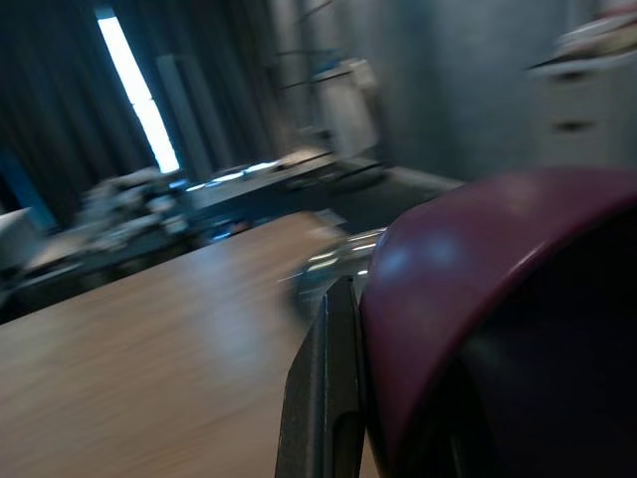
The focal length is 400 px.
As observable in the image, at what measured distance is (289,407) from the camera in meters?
0.07

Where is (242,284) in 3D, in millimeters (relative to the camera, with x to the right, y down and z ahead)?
(-93, 64, 514)

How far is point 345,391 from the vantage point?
6.4 cm

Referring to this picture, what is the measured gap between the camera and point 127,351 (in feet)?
1.44

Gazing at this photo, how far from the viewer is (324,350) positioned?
0.235ft

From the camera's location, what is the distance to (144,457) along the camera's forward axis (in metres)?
0.30

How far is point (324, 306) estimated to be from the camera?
0.274ft

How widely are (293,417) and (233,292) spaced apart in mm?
448

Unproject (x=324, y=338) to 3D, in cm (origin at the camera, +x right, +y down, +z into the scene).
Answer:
(0.2, 1.9, 7.5)

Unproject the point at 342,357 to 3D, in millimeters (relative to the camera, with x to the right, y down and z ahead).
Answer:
(5, 21, 70)

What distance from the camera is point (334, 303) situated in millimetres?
85

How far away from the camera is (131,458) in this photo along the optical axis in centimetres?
29.9

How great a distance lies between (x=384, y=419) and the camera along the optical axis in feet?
0.21
